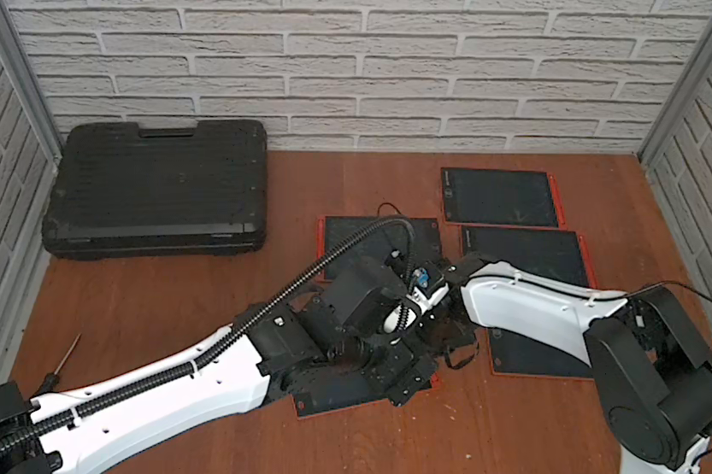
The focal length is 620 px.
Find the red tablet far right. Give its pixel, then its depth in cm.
(502, 196), 116.1 cm
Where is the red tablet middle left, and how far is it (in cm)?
(388, 259), 82.1 cm
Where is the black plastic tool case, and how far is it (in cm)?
(118, 189), 106.9 cm
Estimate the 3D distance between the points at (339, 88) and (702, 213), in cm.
68.7
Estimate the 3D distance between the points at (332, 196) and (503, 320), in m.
0.564
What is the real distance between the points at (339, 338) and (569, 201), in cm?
74.6
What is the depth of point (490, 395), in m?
0.926
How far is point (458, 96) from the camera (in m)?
1.174
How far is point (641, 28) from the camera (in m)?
1.055
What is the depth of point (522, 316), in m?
0.624
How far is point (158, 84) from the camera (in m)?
1.150
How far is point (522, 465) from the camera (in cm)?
86.0
